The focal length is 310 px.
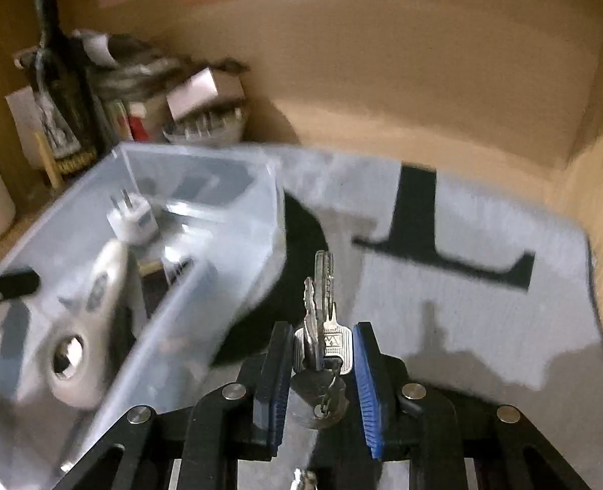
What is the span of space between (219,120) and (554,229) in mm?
386

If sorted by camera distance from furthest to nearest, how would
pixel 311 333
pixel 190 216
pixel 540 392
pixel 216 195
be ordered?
pixel 190 216 > pixel 216 195 > pixel 540 392 > pixel 311 333

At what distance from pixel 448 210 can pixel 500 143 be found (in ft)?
0.438

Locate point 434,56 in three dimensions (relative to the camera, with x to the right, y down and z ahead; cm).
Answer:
(14.2, -21.0, 27.7)

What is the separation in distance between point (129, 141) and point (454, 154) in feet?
1.360

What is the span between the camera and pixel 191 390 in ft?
0.545

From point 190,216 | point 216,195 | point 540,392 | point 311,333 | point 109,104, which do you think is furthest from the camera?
point 109,104

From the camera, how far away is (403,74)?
0.305m

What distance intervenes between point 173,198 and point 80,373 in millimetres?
176

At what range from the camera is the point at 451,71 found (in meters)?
0.280

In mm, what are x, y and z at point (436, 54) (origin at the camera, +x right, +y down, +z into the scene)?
(144, -212, 275)

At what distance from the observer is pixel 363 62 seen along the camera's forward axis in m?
0.311

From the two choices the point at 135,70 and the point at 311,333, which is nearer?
the point at 311,333

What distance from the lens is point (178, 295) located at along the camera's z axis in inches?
5.19

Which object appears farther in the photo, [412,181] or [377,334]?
[412,181]

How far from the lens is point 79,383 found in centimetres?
13.1

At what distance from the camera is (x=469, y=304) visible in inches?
8.22

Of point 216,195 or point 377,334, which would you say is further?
point 216,195

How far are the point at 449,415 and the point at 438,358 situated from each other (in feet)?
0.431

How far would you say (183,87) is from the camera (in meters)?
0.319

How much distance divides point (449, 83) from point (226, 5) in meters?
0.287

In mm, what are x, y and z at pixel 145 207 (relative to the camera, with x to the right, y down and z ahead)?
(-136, -34, 248)

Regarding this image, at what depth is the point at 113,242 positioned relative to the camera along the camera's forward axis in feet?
0.762
